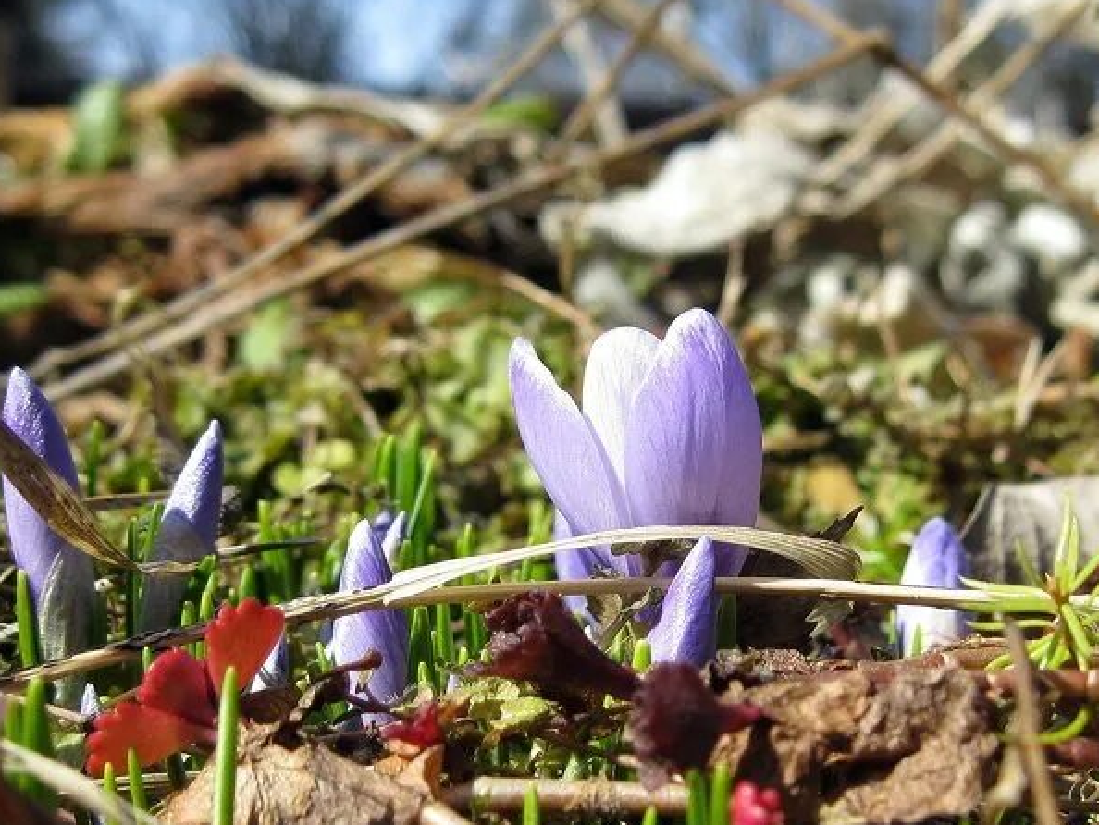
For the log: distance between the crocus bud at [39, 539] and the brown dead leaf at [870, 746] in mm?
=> I get 109 millimetres.
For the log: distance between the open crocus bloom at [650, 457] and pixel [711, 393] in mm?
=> I get 10 millimetres.
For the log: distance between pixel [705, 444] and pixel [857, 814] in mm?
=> I get 51 millimetres.
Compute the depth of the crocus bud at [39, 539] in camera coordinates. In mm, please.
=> Roughly 271 millimetres.
